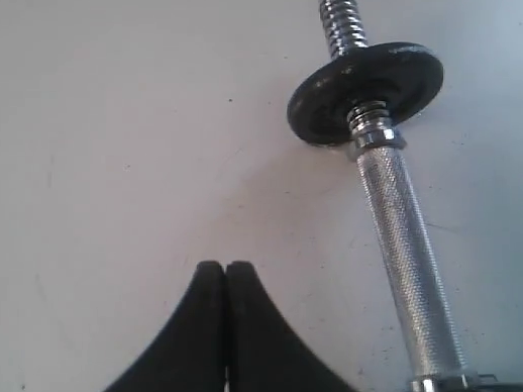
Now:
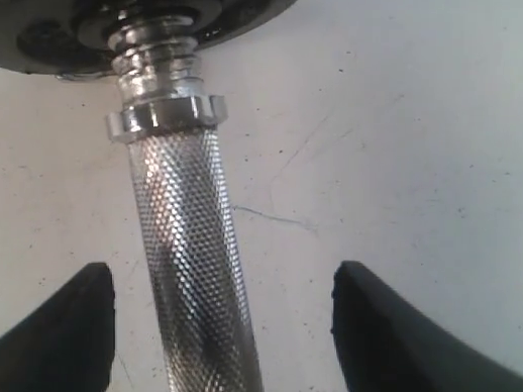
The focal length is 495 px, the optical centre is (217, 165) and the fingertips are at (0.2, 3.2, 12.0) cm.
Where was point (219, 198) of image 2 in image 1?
[406, 178]
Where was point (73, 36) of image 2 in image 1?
[329, 118]
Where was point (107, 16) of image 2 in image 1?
[347, 103]
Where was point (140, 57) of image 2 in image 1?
[363, 118]
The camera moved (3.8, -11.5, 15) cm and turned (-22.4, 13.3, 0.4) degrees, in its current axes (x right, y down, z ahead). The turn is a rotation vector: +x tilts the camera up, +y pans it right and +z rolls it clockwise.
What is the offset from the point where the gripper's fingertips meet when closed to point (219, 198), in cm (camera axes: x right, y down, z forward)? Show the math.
Same point in image 1: (406, 178)
Lens distortion: small
Without the rotation = (406, 178) rotated by (22.4, -13.3, -0.4) degrees = (289, -20)
Disparity in y = -20 - 198 = -218 px
Pixels from centre = -20 - 165 = -185 px
Depth = (focal length * move down - pixels from centre * move ahead) / disparity = (495 * (-11.5) - (-185) * 15) / (-218) = (-5692.5 - (-2775)) / (-218) = -2917.5 / (-218) = 13.4 cm
Right of the camera = (x - centre x) * depth / focal length = (219 - 217) * 13.4 / 495 = 0.1 cm
Down from the camera = (y - centre y) * depth / focal length = (198 - 165) * 13.4 / 495 = 0.9 cm
From the fingertips = (right, down, depth) - fingertips = (0.1, 0.9, 13.4) - (0.2, 3.2, 12.0) = (-0.1, -2.3, 1.4) cm
Between the fingers? no
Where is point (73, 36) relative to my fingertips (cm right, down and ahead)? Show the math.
Same point in image 1: (329, 118)
Lens distortion: small
Without the rotation = (329, 118) rotated by (22.4, -13.3, -0.4) degrees = (216, -93)
Disparity in x = 216 - 73 = 143 px
Pixels from centre = 216 - 217 = -1 px
Depth = (focal length * move right - pixels from centre * move ahead) / disparity = (495 * 3.8 - (-1) * 15) / 143 = (1881 - (-15)) / 143 = 1896 / 143 = 13.3 cm
Right of the camera = (x - centre x) * depth / focal length = (73 - 217) * 13.3 / 495 = -3.9 cm
Down from the camera = (y - centre y) * depth / focal length = (36 - 165) * 13.3 / 495 = -3.5 cm
From the fingertips = (right, down, depth) - fingertips = (-3.9, -3.5, 13.3) - (0.2, 3.2, 12.0) = (-4.1, -6.7, 1.3) cm
Between the fingers? no
